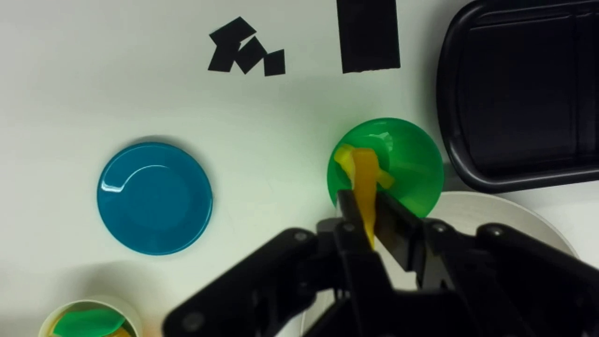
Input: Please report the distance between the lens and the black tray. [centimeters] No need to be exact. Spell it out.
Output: thirty centimetres
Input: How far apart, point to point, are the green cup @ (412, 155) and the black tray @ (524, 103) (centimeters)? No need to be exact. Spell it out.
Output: thirteen centimetres
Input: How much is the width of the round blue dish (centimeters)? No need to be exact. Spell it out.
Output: ten centimetres
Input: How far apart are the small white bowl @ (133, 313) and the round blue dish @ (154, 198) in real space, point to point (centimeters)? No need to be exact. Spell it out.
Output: ten centimetres
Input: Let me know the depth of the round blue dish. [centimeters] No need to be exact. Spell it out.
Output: thirty centimetres
